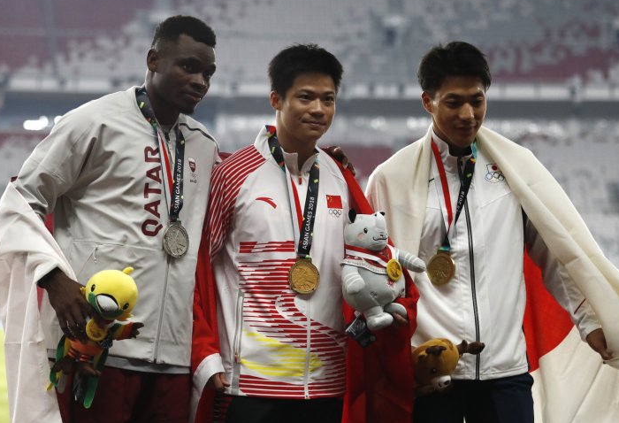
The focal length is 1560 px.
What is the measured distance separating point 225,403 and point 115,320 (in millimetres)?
467

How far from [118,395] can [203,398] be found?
0.24m

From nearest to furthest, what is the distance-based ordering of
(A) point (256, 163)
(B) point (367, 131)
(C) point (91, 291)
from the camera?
(C) point (91, 291) → (A) point (256, 163) → (B) point (367, 131)

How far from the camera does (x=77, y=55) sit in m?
41.8

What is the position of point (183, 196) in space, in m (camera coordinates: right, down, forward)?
(-0.38, -0.05, 4.64)

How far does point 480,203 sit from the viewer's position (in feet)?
16.0

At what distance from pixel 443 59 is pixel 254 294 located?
1056mm

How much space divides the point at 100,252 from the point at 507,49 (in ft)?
129

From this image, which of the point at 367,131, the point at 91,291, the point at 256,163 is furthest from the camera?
the point at 367,131

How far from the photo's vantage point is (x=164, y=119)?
191 inches

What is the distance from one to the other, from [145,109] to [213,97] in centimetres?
3487

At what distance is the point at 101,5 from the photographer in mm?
42854

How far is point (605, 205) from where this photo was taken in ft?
121

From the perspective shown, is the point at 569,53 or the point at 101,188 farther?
the point at 569,53

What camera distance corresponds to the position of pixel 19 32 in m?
41.7

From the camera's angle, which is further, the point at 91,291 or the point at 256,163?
the point at 256,163

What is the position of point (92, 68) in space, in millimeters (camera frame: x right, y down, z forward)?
(-5798, -3814, 41544)

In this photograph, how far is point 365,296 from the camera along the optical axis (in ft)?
13.7

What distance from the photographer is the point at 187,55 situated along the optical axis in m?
4.76

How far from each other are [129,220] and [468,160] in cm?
117

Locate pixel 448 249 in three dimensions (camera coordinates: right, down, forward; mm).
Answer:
(423, 117, 4728)

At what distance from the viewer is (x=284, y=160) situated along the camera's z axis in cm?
467
